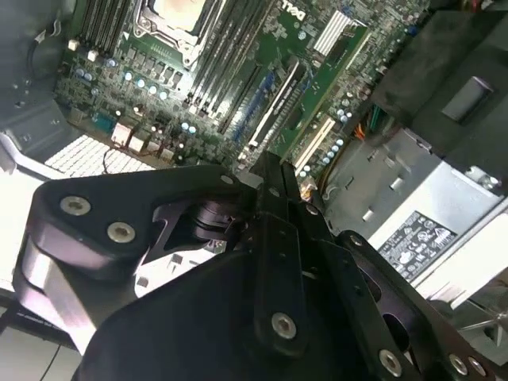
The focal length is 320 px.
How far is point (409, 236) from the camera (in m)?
0.268
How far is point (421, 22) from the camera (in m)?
0.313
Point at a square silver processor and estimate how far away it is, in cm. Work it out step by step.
Pixel: (182, 24)
Edge pixels: (134, 34), (211, 34)
Span in the image = 211 − 134 = 77 px
True span ≈ 8.1 cm
Distance = focal length × true span ÷ span in the image = 320 × 8.1 ÷ 77 = 33.7 cm
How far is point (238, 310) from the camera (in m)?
0.071
